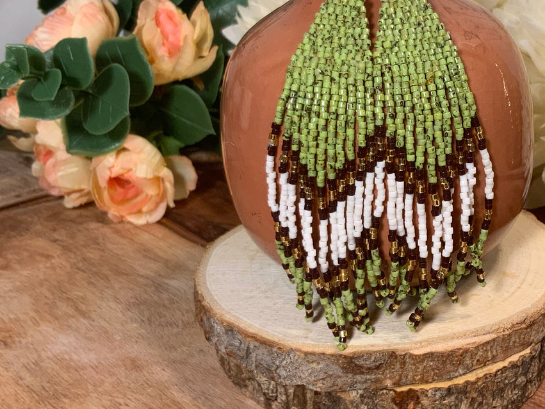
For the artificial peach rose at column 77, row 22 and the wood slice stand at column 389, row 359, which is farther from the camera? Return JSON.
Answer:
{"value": "artificial peach rose"}
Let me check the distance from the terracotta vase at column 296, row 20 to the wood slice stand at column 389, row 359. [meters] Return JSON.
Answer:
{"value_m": 0.082}
